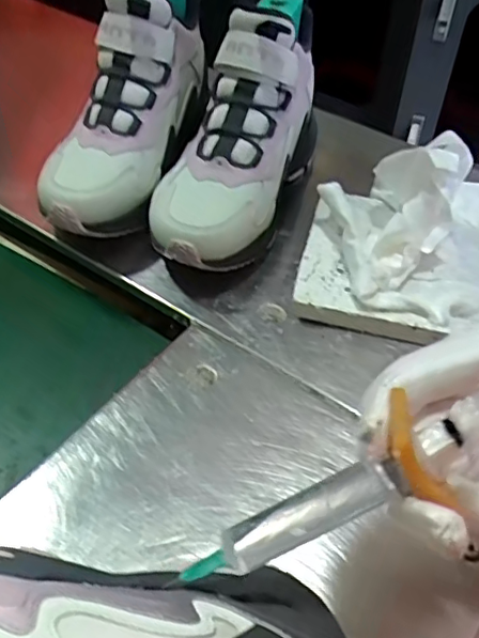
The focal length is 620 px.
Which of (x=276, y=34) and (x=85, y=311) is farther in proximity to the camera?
(x=85, y=311)

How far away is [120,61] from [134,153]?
65 mm

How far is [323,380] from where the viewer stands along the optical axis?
0.392m

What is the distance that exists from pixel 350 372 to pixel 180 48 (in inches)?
10.91

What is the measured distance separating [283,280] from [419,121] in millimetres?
1192

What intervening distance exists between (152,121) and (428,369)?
31.8 centimetres

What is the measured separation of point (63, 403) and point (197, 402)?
98 millimetres

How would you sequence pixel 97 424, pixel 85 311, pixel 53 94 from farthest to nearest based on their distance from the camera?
pixel 53 94
pixel 85 311
pixel 97 424

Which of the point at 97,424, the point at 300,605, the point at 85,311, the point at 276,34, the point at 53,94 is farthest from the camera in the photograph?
the point at 53,94

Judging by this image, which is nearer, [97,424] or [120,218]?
[97,424]

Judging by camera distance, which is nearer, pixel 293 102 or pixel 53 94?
pixel 293 102

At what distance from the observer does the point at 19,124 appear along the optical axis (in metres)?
0.781

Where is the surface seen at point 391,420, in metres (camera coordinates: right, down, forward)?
(0.049, 0.033, 0.199)

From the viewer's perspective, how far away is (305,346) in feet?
1.346

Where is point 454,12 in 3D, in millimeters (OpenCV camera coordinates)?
(433, -616, 1280)

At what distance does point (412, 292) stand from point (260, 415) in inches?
5.35

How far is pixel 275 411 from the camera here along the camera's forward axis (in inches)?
14.69

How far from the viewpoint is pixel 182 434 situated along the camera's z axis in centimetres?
36.1

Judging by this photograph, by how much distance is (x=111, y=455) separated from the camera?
1.145 feet

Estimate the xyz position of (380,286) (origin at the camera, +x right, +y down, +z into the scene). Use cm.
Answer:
(9.3, -2.1, 41.5)

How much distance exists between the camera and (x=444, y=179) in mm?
398

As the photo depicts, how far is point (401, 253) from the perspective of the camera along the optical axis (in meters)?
0.426

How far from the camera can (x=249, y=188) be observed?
0.427m
